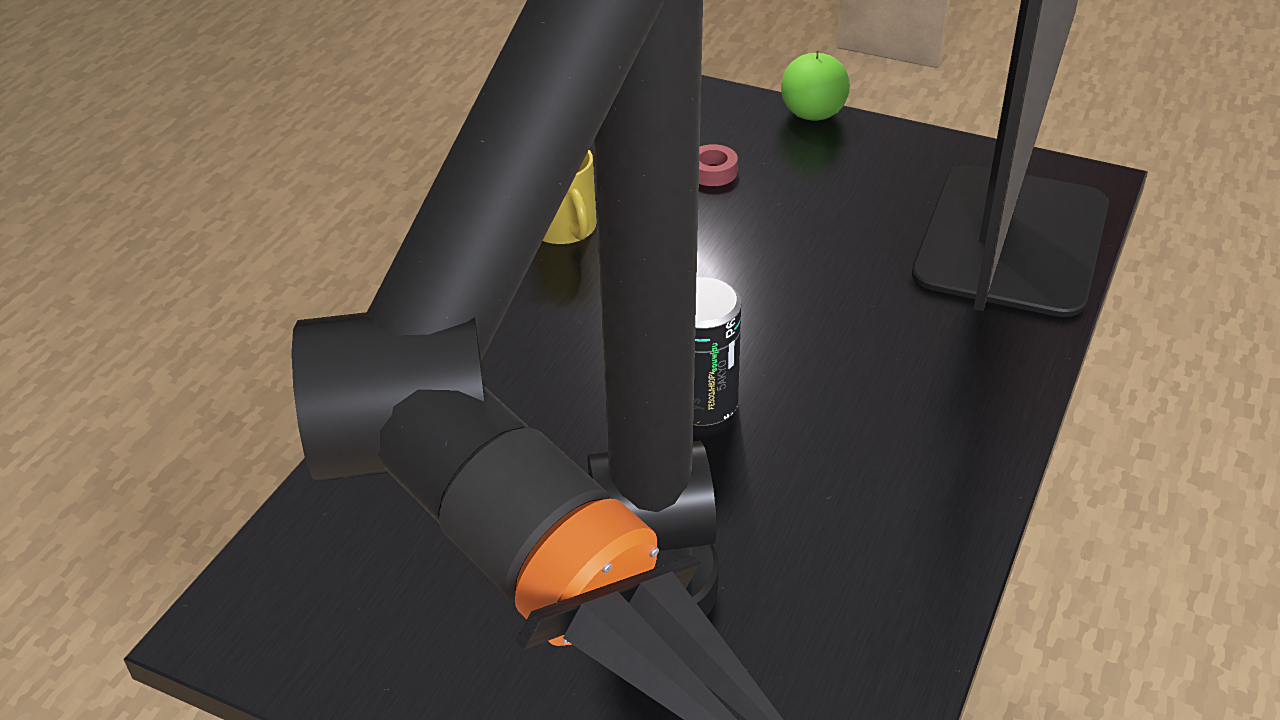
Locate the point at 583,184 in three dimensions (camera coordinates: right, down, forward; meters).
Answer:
(-0.057, -0.178, 1.376)

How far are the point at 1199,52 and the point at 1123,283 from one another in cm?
90.4

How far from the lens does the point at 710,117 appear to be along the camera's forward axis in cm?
158.7

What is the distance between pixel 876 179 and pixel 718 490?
19.44 inches

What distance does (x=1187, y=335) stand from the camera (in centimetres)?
234.2

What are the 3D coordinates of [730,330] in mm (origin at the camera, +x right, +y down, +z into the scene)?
(76, -25, 1139)

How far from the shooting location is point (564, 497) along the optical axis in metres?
0.579

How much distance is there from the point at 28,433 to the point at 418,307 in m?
1.852

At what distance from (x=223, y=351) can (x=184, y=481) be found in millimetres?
310

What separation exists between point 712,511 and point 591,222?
0.523 metres

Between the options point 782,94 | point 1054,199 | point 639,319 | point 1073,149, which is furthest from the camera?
point 1073,149

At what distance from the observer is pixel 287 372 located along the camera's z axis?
2330mm

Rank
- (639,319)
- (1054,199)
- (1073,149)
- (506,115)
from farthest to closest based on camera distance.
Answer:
1. (1073,149)
2. (1054,199)
3. (639,319)
4. (506,115)

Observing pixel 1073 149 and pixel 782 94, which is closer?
pixel 782 94

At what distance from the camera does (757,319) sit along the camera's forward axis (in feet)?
4.309

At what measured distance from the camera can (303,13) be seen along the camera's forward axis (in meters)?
3.301

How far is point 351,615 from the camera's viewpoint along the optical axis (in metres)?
1.060

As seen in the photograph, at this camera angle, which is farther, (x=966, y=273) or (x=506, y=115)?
(x=966, y=273)

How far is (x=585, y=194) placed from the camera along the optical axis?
4.547 feet

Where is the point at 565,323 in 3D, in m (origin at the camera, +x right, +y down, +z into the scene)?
(-0.072, -0.035, 1.316)

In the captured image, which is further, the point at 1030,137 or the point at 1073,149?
the point at 1073,149

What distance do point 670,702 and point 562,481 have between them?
10.5 centimetres

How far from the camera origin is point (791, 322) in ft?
4.294
